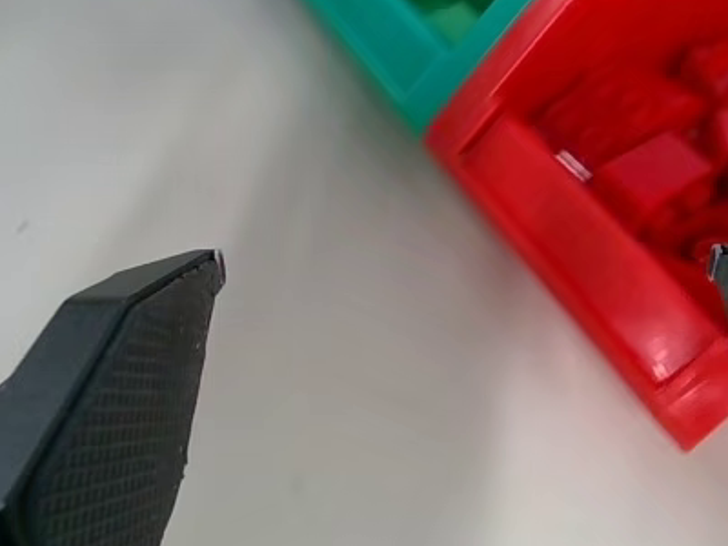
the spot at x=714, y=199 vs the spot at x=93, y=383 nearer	spot at x=93, y=383
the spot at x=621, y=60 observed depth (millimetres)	238
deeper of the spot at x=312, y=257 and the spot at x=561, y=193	spot at x=312, y=257
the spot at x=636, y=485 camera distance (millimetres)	208
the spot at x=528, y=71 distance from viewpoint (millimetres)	218
